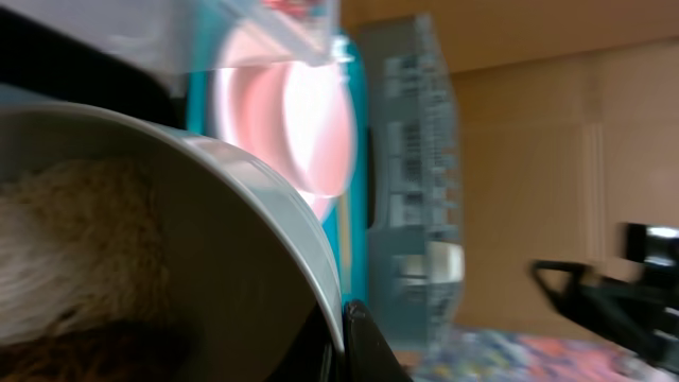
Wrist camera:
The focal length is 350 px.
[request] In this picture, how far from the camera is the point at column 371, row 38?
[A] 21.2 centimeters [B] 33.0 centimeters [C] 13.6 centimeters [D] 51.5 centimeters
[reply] D
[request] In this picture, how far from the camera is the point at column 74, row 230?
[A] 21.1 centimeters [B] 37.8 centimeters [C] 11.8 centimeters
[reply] C
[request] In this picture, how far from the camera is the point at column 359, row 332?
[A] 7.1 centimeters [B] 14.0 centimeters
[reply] A
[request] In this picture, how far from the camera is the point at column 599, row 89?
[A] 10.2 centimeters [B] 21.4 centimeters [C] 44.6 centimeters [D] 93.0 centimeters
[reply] D
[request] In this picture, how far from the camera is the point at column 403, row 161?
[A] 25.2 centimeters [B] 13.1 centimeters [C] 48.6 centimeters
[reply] C
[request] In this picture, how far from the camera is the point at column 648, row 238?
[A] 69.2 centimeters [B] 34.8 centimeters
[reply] B
